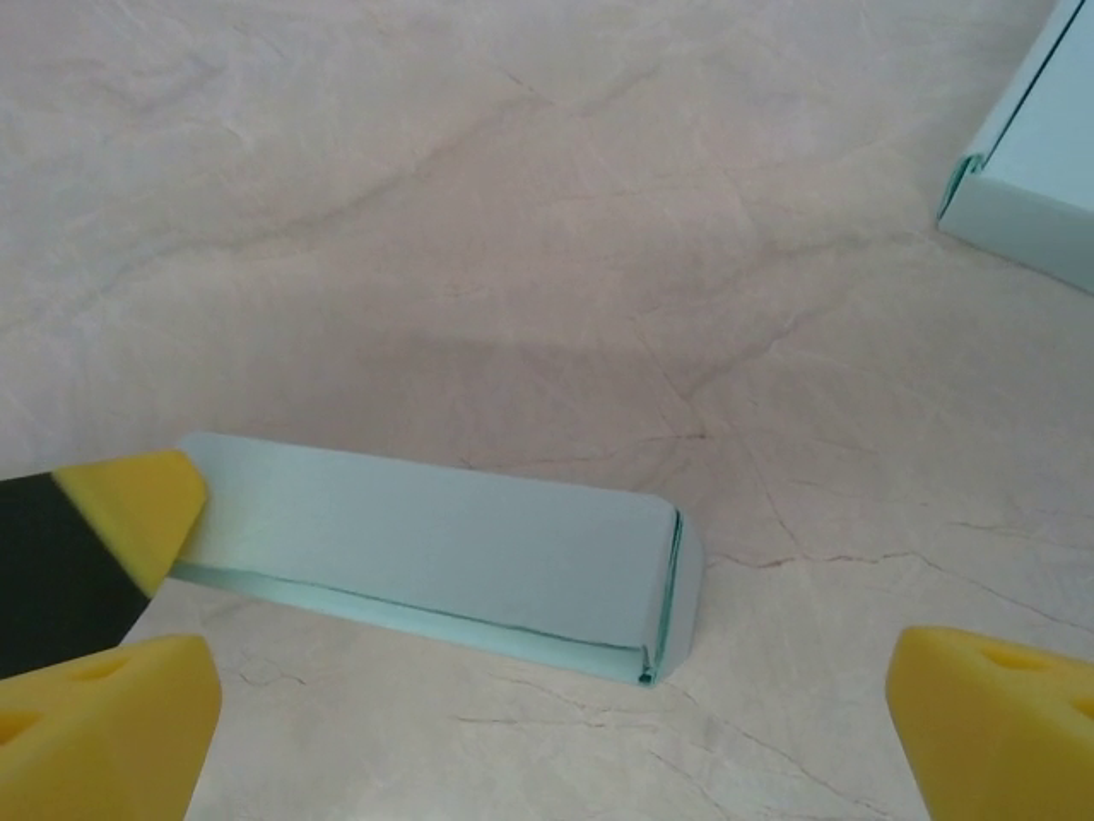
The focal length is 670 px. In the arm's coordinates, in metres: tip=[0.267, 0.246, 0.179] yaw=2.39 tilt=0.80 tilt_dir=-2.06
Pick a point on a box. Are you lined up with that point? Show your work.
Box: at (428, 546)
Spot straight below the gripper: (618, 651)
Offset right in the picture ≈ -0.047 m
Offset up in the picture ≈ 0.024 m
Picture right, in the arm's axes = (cos(yaw), sin(yaw)) = (cos(2.39), sin(2.39)) = (-0.731, 0.683)
Picture up, in the arm's axes = (-sin(yaw), cos(yaw)) = (-0.683, -0.731)
Move = offset right * picture right + offset up * picture up = -0.047 * (-0.731, 0.683) + 0.024 * (-0.683, -0.731) = (0.018, -0.050) m
Target = tip + move = (0.267, 0.246) + (0.018, -0.050) = (0.285, 0.196) m
Distance to move = sqrt(0.018^2 + (-0.050)^2) = 0.053 m
Lined up (within 0.02 m)? 0.053 >= 0.02, so no
